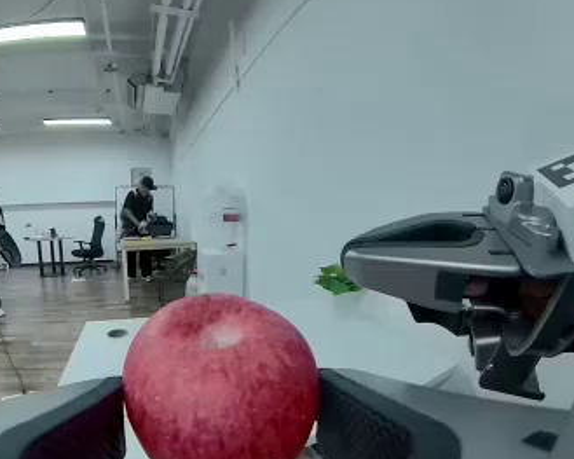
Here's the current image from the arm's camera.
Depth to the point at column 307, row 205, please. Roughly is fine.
1.31 m.
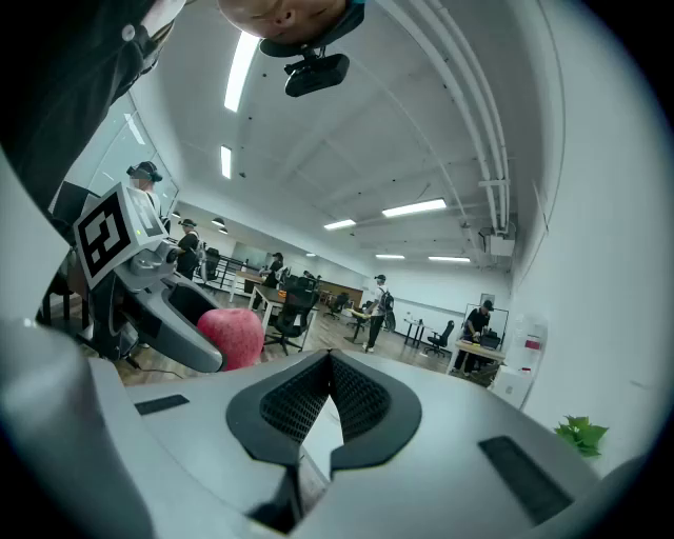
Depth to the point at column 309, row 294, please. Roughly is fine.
2.22 m.
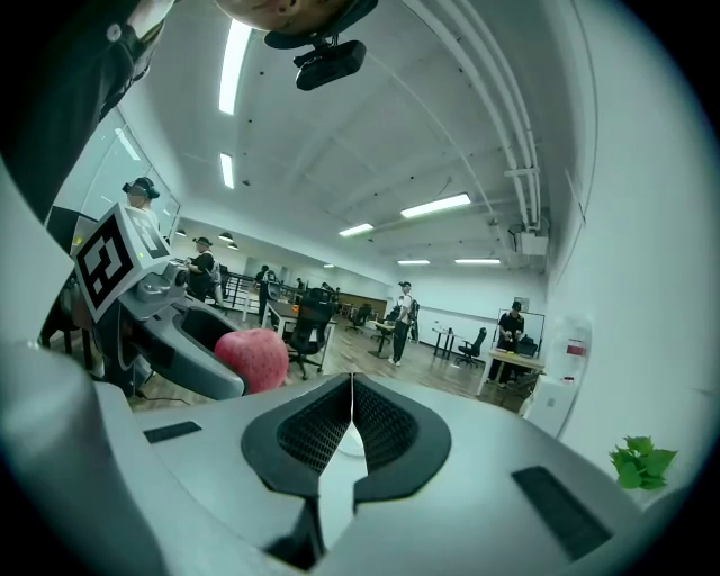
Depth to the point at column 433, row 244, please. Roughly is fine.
5.28 m.
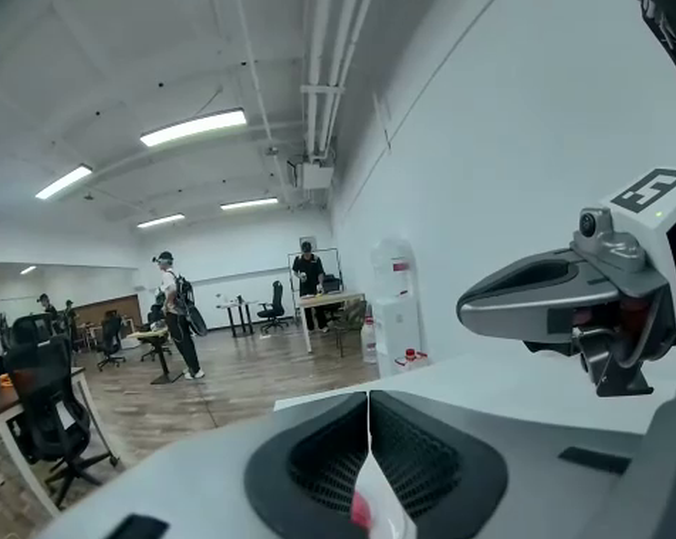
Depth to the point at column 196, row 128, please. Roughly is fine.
1.94 m.
